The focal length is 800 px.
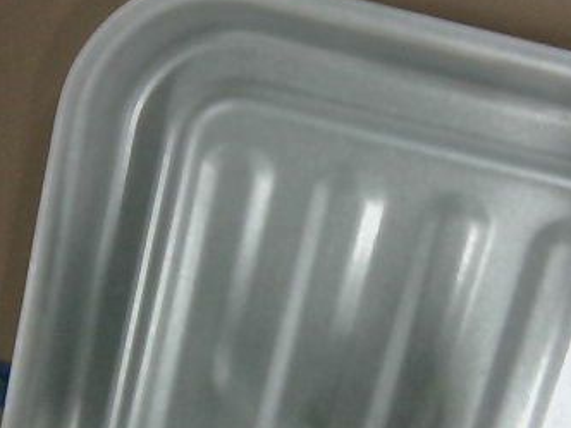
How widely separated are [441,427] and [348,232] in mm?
42

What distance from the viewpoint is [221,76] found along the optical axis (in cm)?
14.1

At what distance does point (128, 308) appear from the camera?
14.8 centimetres

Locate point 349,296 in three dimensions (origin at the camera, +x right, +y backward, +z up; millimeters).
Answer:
(12, -146, -15)

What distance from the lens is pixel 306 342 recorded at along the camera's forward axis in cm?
14.8

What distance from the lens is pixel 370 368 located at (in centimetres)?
14.8

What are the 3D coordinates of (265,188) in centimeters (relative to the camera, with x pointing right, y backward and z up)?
(-0.4, -14.4, 0.5)

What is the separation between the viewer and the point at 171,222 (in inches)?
5.72

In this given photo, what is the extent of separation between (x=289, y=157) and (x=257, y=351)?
0.037m

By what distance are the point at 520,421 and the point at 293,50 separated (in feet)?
0.264

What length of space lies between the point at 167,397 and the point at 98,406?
0.013 metres

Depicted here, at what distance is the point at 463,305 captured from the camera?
0.479 ft

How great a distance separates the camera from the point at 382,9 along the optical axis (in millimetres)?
138

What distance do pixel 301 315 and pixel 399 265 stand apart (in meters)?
0.020

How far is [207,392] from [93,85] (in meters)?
0.059

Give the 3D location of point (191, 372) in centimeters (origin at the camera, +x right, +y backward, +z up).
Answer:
(-1.8, -14.9, -3.0)

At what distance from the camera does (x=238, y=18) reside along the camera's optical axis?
138 millimetres

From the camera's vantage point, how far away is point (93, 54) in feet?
0.454
